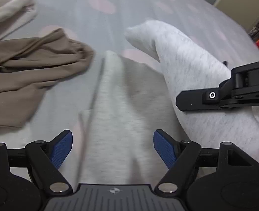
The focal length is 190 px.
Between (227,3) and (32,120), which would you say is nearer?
(32,120)

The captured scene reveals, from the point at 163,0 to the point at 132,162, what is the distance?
63.9 cm

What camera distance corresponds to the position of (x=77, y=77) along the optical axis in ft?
0.86

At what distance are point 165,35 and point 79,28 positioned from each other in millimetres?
192

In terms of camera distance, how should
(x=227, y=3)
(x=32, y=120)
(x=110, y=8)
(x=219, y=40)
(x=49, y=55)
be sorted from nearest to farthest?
1. (x=32, y=120)
2. (x=49, y=55)
3. (x=110, y=8)
4. (x=219, y=40)
5. (x=227, y=3)

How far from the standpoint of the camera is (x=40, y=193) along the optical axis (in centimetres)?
5.6

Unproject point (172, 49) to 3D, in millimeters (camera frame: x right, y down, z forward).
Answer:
(50, -62, 199)

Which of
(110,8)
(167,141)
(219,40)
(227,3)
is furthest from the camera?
(227,3)

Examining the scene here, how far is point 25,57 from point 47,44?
4.4cm

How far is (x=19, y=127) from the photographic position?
7.00 inches

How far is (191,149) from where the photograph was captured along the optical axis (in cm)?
9.7

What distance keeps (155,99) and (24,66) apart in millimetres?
193

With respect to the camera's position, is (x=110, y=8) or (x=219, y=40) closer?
(x=110, y=8)

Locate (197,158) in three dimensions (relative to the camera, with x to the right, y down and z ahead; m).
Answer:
(0.036, 0.028, 0.091)

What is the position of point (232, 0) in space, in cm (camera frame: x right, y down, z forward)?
(120.3, -114.4, 160.3)

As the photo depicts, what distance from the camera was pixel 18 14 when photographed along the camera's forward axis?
24.5 cm

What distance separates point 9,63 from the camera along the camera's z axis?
0.658ft

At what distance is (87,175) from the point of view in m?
0.19

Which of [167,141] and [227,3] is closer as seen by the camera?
[167,141]

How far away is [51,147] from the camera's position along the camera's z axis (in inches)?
4.03

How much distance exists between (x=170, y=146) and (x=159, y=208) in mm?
64

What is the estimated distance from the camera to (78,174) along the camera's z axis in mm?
192

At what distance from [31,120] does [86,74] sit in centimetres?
11.1
